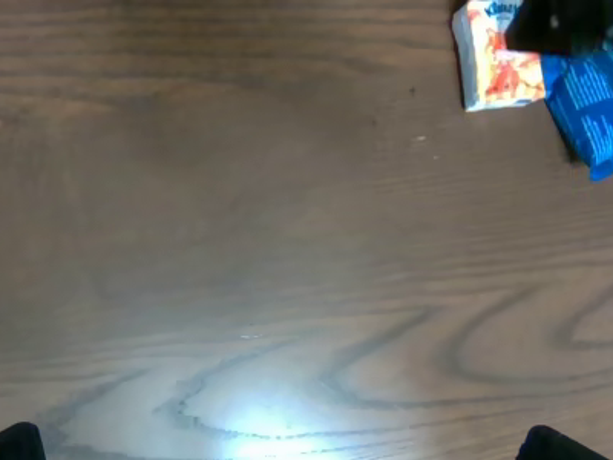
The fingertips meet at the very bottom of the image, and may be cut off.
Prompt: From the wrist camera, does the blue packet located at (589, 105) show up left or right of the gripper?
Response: right

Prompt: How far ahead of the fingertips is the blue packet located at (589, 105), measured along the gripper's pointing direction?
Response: approximately 12.6 inches

